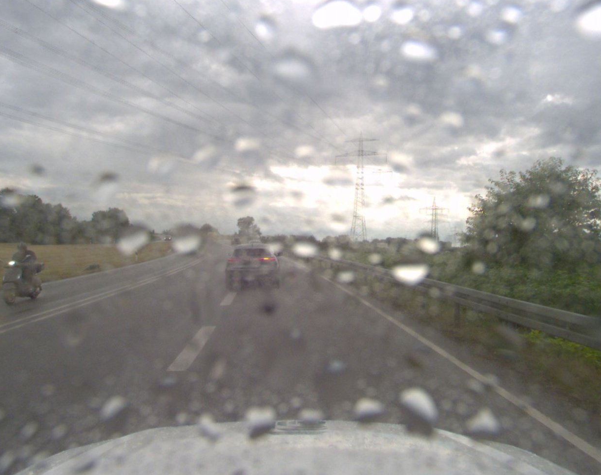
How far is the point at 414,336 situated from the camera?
7544mm

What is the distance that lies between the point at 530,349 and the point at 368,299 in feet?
19.0

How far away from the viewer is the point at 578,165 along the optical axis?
15927 millimetres

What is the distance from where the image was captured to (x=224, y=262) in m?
14.1

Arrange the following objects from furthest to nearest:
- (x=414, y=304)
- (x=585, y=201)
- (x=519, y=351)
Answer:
1. (x=585, y=201)
2. (x=414, y=304)
3. (x=519, y=351)

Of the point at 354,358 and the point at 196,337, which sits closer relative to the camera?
the point at 354,358

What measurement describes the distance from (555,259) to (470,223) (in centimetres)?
285

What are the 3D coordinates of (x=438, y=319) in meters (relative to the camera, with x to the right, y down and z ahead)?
(2.66, 1.57, 9.30)

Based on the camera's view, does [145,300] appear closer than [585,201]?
Yes

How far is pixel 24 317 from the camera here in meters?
10.2

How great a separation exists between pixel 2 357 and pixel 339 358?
478cm

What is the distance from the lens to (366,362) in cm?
604

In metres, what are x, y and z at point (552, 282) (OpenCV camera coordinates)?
(5.75, 1.02, 11.07)

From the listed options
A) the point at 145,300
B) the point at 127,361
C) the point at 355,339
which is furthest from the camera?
the point at 145,300

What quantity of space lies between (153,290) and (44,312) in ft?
16.6

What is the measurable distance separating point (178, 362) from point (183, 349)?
0.70 m

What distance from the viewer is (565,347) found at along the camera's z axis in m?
6.75

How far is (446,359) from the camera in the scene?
243 inches

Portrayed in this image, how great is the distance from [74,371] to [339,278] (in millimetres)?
14866

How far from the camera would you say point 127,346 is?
7.15 m

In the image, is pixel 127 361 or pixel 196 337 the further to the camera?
pixel 196 337

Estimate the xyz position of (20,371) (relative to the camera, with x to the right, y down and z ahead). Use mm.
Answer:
(-3465, 1640, 5699)

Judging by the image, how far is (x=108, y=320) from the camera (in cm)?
972
